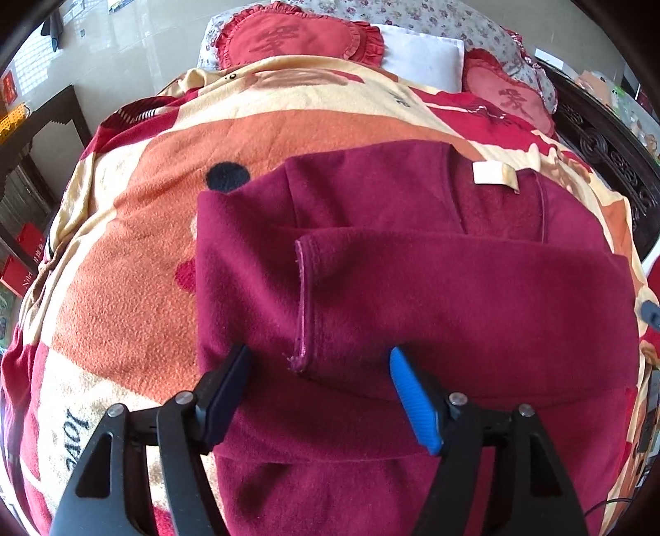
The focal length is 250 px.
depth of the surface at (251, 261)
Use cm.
Approximately 11.8cm.
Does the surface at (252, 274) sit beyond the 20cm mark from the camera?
No.
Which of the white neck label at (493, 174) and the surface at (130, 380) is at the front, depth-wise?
The surface at (130, 380).
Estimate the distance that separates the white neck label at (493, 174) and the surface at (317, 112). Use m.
Approximately 0.157m.
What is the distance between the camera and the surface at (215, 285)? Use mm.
Approximately 122mm.
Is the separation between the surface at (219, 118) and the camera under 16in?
Yes.
